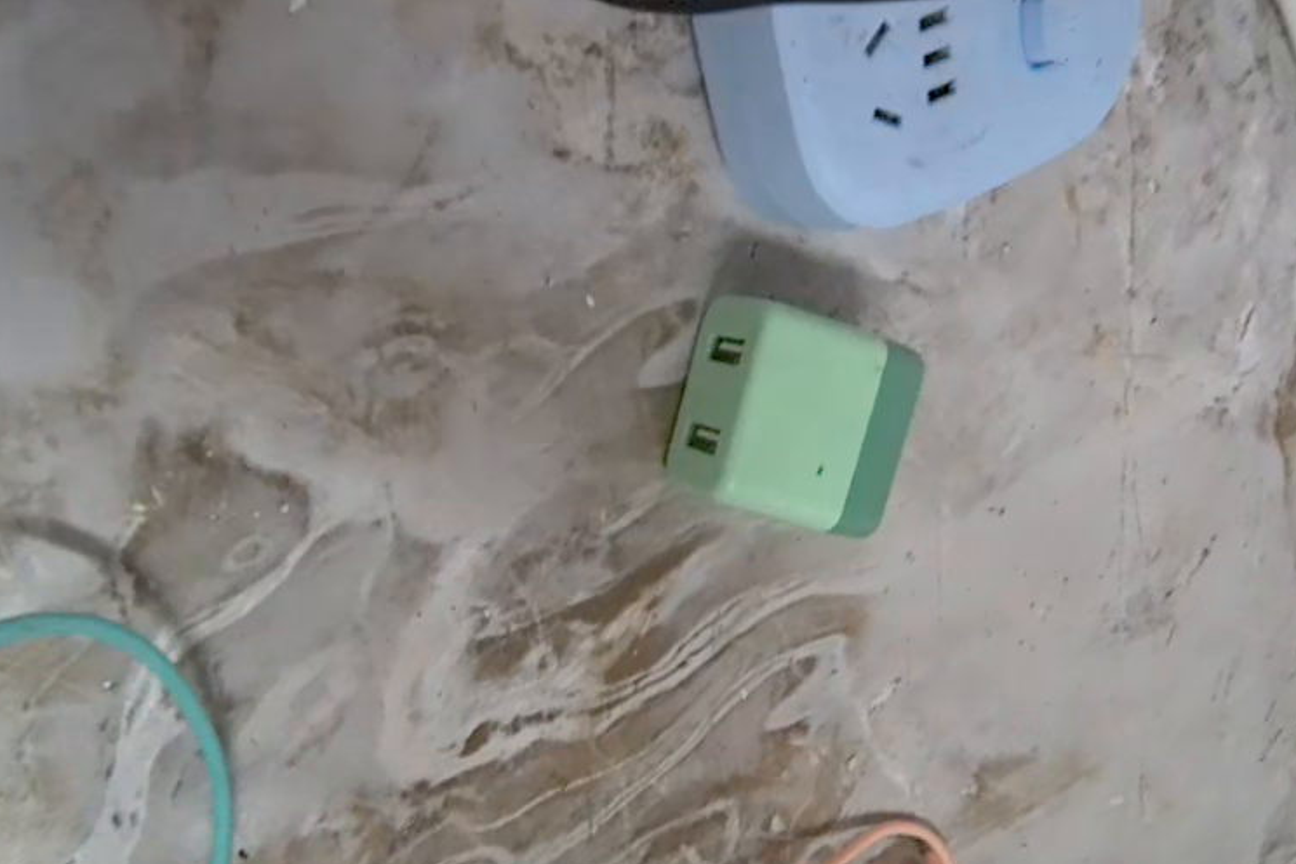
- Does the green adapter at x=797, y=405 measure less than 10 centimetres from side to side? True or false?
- true
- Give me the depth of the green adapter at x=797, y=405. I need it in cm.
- ~24.2 centimetres
